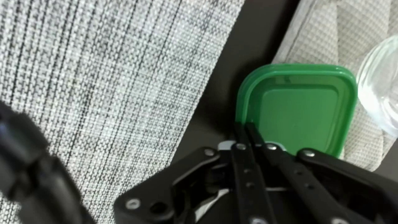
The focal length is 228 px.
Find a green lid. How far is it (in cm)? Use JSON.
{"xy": [298, 108], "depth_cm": 16.6}
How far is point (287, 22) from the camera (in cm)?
15.3
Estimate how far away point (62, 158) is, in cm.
13.9
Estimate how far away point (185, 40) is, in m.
0.13
